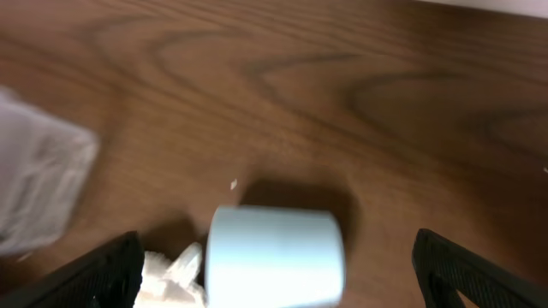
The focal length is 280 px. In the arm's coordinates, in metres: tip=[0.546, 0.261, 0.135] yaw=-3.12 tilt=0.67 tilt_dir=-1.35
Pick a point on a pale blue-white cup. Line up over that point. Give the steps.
Pale blue-white cup: pixel (275, 256)
Where the gripper would land: (291, 237)
Gap right in the image ≈ -0.009 m
Gap up in the image ≈ -0.011 m
Image right, in the arm's axes = (cos(yaw), sin(yaw)) = (cos(-3.12), sin(-3.12)) = (-1.000, -0.022)
Image up, in the arm's axes = (-sin(yaw), cos(yaw)) = (0.022, -1.000)
Move = gap right × image right + gap up × image up = -0.009 × (-1.000, -0.022) + (-0.011) × (0.022, -1.000) = (0.009, 0.011) m
Target = tip + move = (0.546, 0.261) + (0.009, 0.011) = (0.555, 0.272) m
Distance to move = √(0.009² + 0.011²) = 0.014 m
Lined up before moving (within 0.02 m)? 0.014 < 0.02, so yes
